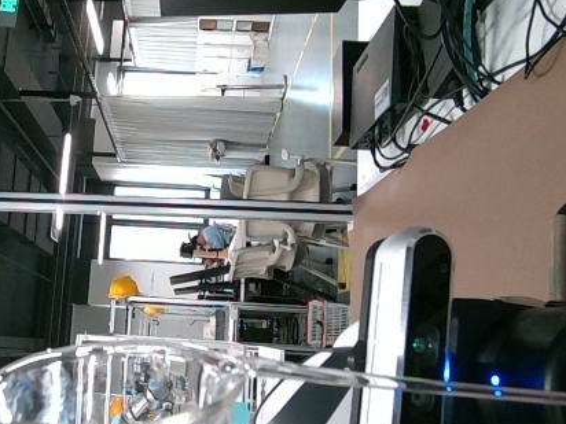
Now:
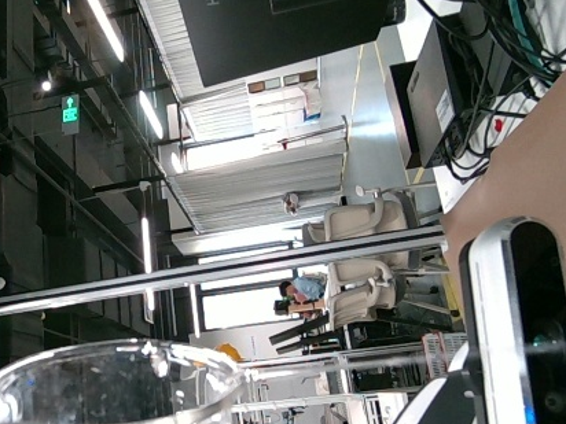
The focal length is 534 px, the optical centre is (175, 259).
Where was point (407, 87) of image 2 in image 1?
[354, 66]
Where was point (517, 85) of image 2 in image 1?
[450, 92]
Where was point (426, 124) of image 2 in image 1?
[362, 107]
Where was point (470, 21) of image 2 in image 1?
[426, 18]
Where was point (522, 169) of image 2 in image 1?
[435, 171]
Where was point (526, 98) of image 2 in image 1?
[455, 106]
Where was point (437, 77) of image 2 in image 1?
[383, 64]
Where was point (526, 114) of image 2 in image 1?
[451, 121]
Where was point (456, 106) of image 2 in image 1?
[393, 97]
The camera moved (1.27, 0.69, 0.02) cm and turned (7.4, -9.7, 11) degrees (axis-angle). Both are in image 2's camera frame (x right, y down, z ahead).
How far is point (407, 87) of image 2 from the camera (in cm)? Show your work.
In image 1: (354, 66)
Lens distortion: small
With the camera's turn undone = (354, 66) rotated by (-7.4, 9.7, -11) degrees = (415, 91)
Shift in x = 415 − 407 = 8 px, too small to triangulate
Estimated depth ≈ 114.7 cm
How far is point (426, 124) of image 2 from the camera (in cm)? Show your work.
In image 1: (362, 107)
Lens distortion: small
With the camera's turn undone = (362, 107) rotated by (-7.4, 9.7, -11) degrees = (434, 128)
Shift in x = 434 − 426 = 8 px, too small to triangulate
Estimated depth ≈ 103.0 cm
